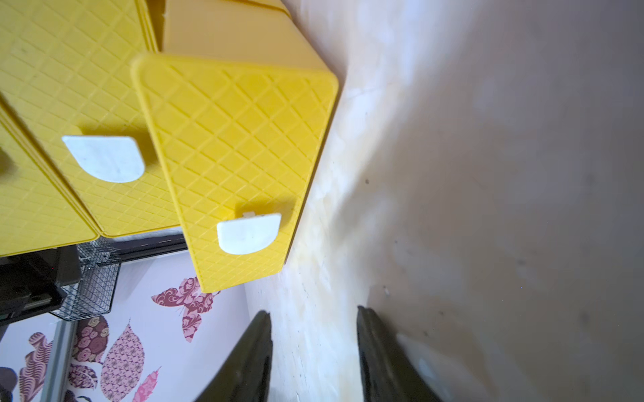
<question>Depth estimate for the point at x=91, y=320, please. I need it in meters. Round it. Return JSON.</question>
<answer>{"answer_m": 0.61}</answer>
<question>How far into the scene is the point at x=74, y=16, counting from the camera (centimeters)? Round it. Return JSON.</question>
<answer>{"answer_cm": 10}</answer>
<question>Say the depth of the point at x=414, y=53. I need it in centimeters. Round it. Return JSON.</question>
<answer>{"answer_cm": 7}</answer>
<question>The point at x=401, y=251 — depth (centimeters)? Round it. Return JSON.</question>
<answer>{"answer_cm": 8}</answer>
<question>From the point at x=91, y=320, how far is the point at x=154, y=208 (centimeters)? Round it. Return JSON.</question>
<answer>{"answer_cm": 69}</answer>
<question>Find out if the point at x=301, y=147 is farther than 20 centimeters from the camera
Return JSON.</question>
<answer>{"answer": false}</answer>
